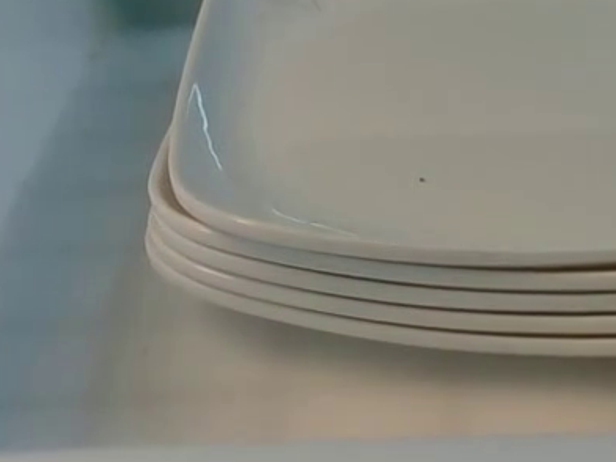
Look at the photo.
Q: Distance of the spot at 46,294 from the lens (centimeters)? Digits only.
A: 44.9
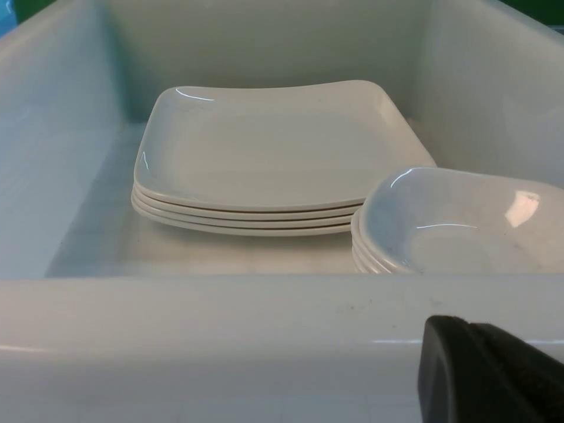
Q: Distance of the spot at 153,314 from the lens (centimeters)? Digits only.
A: 13.7
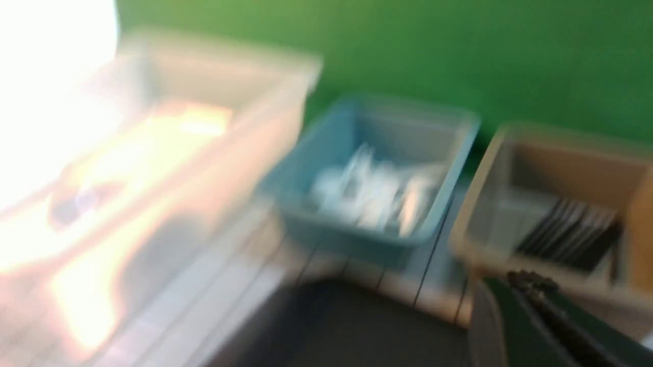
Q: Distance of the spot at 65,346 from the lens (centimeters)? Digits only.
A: 51.8
